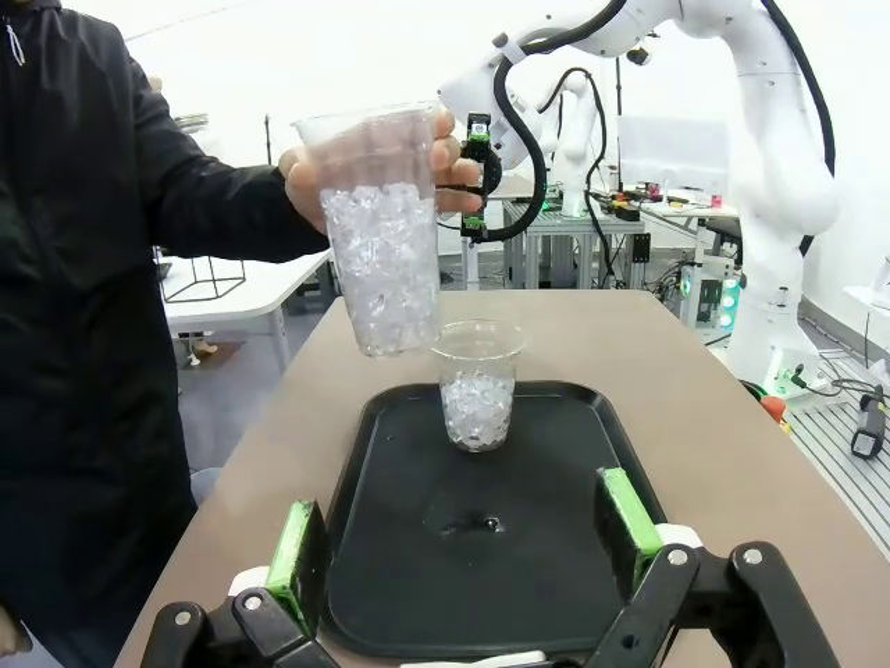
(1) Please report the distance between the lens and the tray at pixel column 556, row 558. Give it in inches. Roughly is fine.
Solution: 14
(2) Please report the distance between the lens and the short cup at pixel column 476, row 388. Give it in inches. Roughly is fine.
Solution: 17
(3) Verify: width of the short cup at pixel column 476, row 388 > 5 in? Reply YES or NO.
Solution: NO.
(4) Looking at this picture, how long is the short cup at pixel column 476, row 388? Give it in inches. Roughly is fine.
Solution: 5
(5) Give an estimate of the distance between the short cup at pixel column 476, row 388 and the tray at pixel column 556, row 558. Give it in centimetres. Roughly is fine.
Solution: 16
